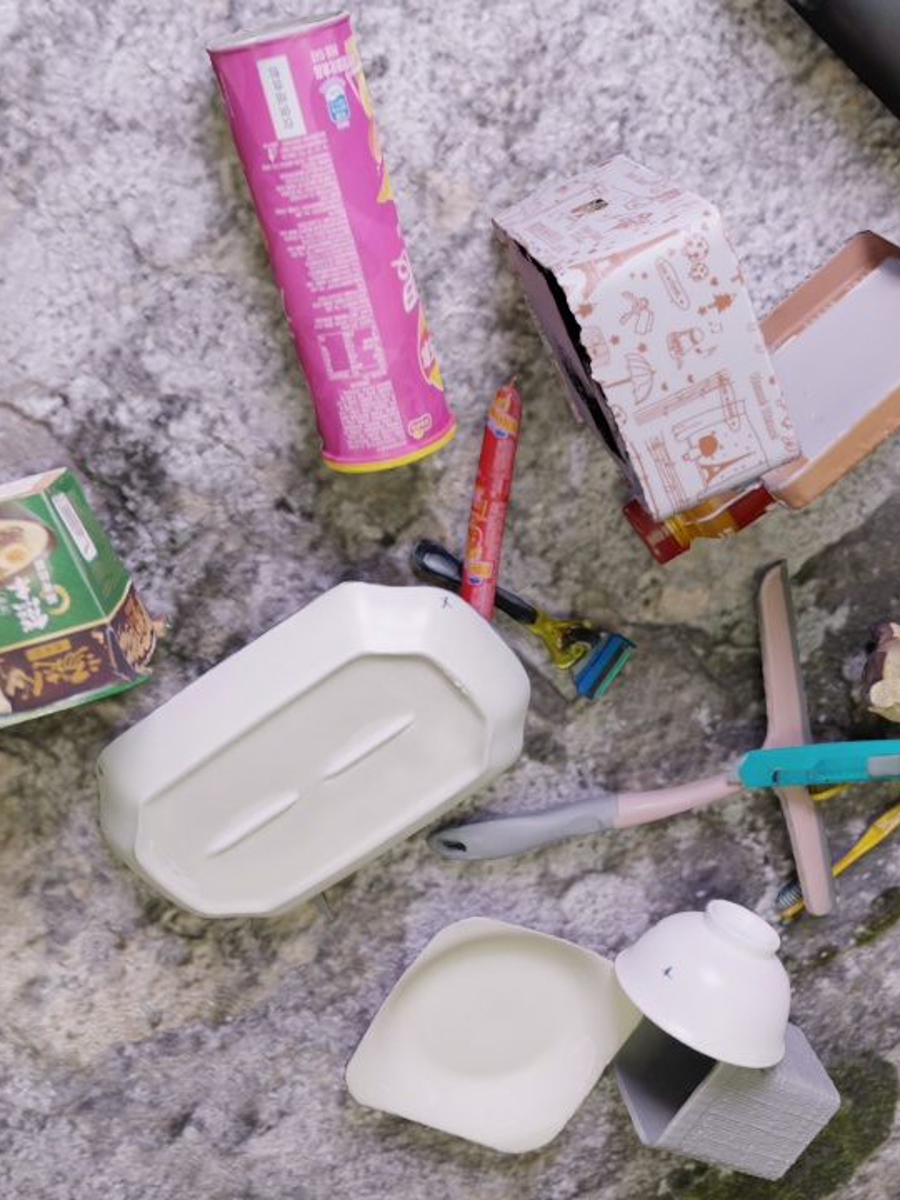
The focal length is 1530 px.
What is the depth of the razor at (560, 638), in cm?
87.4
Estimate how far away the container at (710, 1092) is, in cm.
101.1
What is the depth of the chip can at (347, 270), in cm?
74.8
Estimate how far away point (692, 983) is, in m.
0.92
